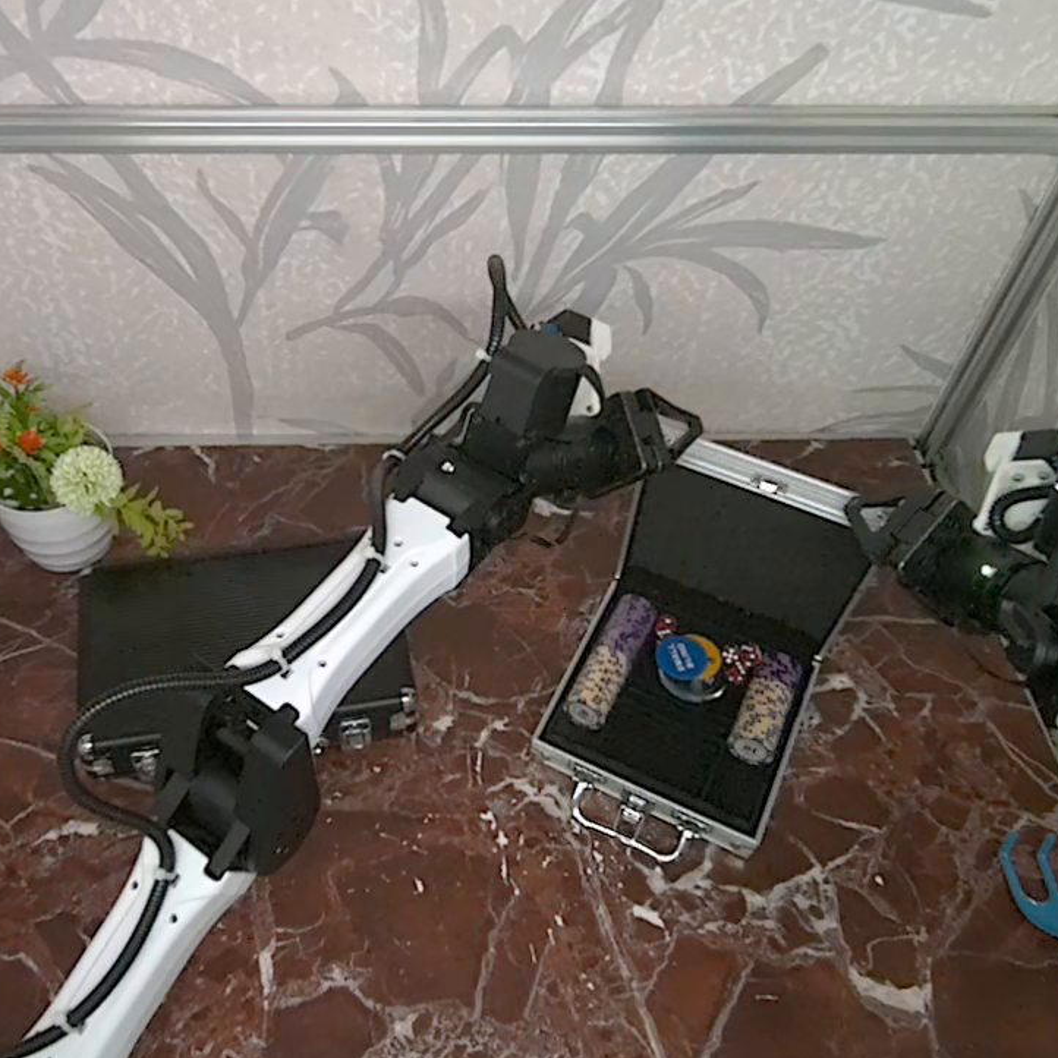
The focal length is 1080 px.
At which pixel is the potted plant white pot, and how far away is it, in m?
(53, 481), 0.995 m
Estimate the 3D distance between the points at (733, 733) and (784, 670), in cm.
8.1
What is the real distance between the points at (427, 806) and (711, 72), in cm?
69.4
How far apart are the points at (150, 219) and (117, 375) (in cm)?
21.4
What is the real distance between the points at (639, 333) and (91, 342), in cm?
59.2
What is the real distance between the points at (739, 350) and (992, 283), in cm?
25.4
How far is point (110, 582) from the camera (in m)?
1.087
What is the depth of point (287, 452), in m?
1.232
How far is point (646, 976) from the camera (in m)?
0.858
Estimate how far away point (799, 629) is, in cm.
99.6
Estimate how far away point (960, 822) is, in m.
0.943
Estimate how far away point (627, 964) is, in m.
0.864
